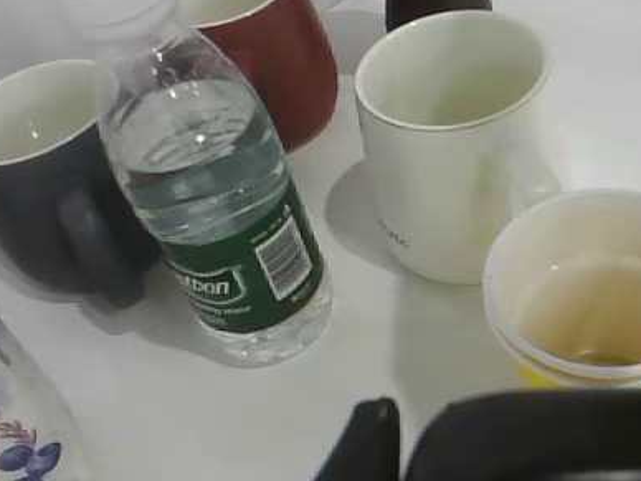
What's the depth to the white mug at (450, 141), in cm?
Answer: The white mug at (450, 141) sits about 29.9 cm away.
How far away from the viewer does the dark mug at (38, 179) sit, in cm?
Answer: 35.3 cm, roughly.
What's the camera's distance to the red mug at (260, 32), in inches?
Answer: Depth: 16.0 in.
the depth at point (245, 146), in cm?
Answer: About 28.7 cm from the camera.
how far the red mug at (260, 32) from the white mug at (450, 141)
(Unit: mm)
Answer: Somewhere around 148 mm.
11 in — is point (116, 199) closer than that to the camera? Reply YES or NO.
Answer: NO
